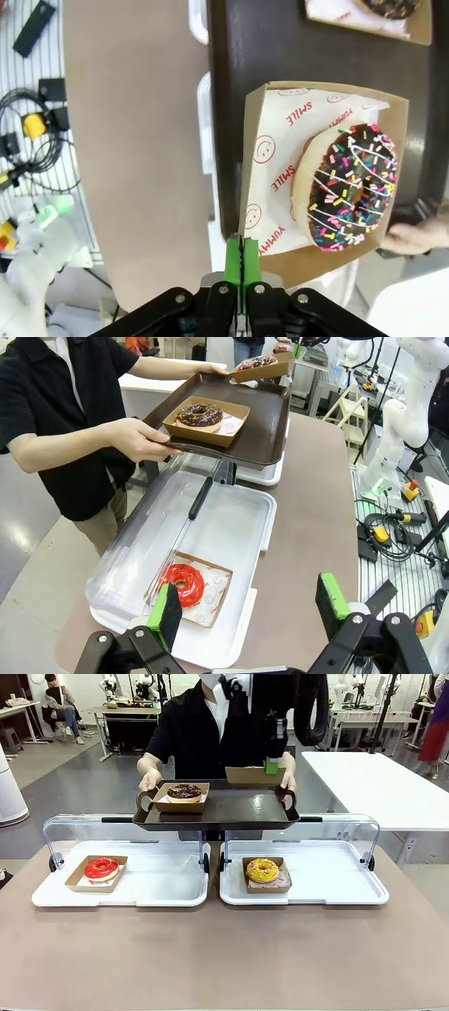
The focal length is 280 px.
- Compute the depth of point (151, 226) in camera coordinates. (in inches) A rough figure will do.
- 22 inches
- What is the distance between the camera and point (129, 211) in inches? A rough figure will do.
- 21 inches
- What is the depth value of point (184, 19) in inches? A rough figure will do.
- 17 inches
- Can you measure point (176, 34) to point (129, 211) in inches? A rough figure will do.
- 14 inches
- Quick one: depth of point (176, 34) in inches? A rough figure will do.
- 17 inches
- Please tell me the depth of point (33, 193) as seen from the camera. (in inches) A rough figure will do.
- 26 inches
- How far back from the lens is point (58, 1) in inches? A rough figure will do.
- 20 inches
